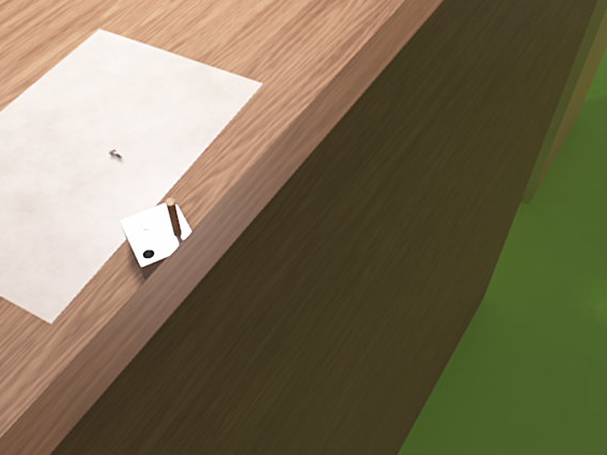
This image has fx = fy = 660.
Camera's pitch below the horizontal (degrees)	51°
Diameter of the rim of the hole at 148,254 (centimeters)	1.8 centimeters
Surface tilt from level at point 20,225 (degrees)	0°
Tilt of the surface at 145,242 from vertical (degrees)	90°
